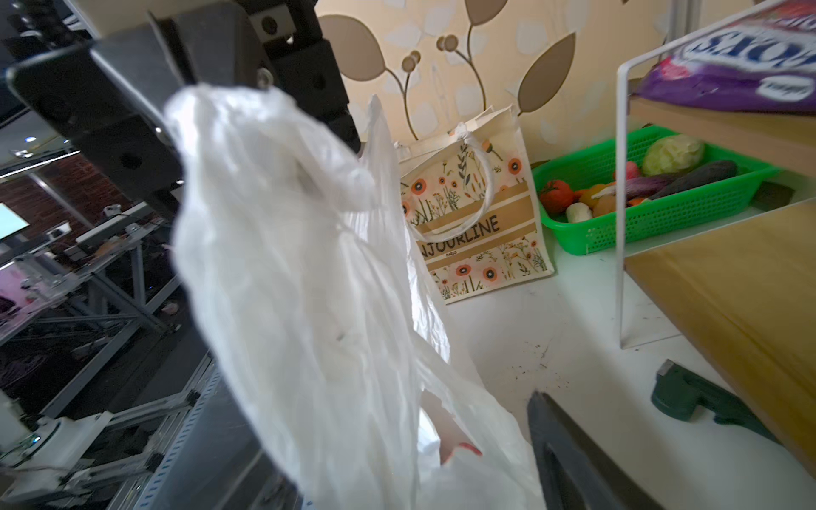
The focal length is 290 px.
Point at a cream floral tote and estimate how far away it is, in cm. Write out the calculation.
Location: (468, 188)
Edges: (451, 133), (495, 288)
Apparent span = √((495 - 451)² + (288 - 133)²) = 161 px
True span ≈ 30.1 cm
Distance = focal length × true span / apparent span = 290 × 30.1 / 161 = 54.2 cm
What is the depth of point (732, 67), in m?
0.17
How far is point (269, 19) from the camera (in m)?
0.12
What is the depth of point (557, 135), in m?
0.67
